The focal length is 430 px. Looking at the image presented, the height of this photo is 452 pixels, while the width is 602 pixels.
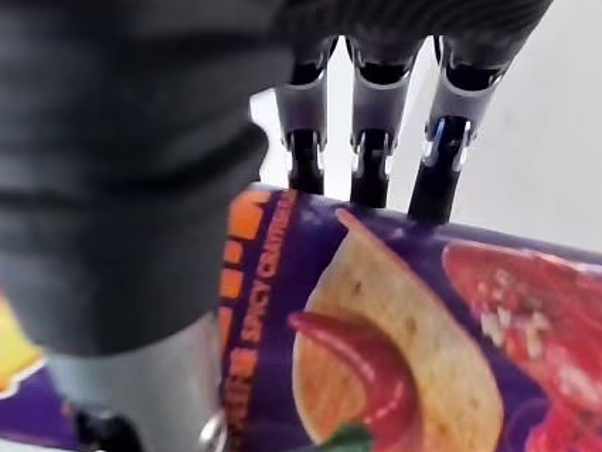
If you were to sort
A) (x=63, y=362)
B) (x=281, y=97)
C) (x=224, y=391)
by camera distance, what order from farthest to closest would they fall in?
1. (x=281, y=97)
2. (x=224, y=391)
3. (x=63, y=362)

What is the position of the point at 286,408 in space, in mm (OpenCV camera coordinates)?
(-3, 38, 88)

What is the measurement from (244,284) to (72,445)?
52 mm

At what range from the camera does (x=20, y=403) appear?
0.301 ft

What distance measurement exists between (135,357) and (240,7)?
4.8cm

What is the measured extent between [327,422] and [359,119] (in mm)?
86

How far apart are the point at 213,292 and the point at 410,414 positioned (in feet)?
0.173

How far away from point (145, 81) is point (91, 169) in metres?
0.011

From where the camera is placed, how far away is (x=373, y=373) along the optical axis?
0.090m

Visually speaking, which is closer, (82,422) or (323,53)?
(82,422)

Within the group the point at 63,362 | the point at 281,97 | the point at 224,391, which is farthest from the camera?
the point at 281,97

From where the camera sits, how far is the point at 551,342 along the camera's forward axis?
0.094m

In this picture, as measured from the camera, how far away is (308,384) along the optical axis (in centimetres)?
8.9

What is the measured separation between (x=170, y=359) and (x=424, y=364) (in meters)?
0.055

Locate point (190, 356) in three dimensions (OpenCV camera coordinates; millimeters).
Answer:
(-17, 20, 65)

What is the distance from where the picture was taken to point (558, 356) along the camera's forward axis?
0.307 ft

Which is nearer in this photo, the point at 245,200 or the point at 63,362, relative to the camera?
the point at 63,362

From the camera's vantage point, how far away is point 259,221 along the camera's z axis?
3.84 inches

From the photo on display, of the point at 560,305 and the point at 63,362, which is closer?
the point at 63,362

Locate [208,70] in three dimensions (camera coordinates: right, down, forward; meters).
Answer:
(-0.010, -0.017, 0.048)

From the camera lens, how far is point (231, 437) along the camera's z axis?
87 millimetres

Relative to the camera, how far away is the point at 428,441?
8.9 cm

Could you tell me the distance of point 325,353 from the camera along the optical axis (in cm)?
9.0
